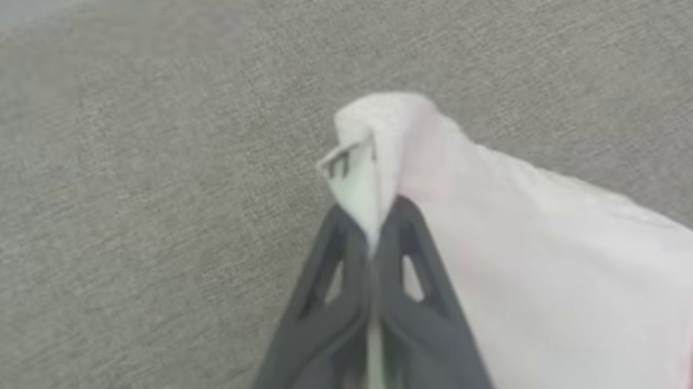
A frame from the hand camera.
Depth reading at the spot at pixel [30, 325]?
7.9 inches.

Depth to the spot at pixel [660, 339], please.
7.6 inches.

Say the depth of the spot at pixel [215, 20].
9.9 inches.

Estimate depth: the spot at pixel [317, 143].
8.8 inches.

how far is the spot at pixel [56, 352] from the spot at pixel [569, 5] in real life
8.6 inches.

